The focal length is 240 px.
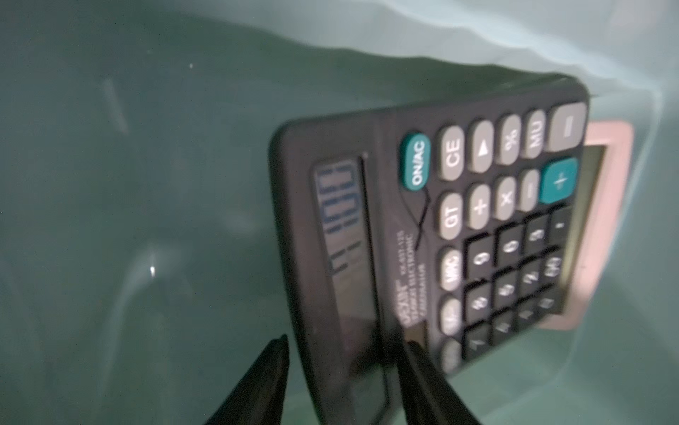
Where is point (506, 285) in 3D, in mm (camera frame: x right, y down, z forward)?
(73, 28, 106)

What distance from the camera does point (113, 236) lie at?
0.09 metres

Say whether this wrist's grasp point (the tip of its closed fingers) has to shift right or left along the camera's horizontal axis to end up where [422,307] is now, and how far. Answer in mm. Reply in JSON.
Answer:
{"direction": "right", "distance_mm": 29}

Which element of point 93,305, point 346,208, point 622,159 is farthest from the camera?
point 622,159

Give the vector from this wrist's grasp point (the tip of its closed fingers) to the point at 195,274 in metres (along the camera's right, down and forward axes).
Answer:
(-0.063, -0.028, 0.006)

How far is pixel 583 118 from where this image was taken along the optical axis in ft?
0.35

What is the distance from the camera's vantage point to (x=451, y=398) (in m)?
0.06

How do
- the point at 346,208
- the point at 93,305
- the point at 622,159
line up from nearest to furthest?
the point at 346,208 < the point at 93,305 < the point at 622,159

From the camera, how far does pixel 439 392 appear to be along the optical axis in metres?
0.07

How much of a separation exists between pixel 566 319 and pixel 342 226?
0.16 m

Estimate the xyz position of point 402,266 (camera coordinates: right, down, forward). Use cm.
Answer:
(2.1, 1.6, 8.2)

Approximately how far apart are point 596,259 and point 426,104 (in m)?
0.13

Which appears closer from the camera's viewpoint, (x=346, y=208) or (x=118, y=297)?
(x=346, y=208)

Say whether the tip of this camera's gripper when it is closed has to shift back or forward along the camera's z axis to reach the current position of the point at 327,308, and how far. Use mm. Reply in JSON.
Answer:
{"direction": "back", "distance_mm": 24}

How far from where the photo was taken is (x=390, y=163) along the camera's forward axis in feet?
0.25

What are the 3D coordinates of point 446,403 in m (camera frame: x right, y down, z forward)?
(0.027, 0.045, 0.062)

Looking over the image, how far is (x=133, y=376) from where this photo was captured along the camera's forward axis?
0.10 metres

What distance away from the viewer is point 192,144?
0.09 metres

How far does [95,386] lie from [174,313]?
1.57 inches

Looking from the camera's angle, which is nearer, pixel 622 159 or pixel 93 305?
pixel 93 305

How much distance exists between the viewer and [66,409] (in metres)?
0.10

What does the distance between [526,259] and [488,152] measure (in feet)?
0.18

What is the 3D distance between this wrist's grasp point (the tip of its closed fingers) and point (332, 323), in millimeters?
30

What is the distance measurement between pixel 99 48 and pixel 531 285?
0.19 metres

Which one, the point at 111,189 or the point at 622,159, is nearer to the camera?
the point at 111,189

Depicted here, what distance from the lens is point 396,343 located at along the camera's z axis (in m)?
0.09

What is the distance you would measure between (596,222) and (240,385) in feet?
0.57
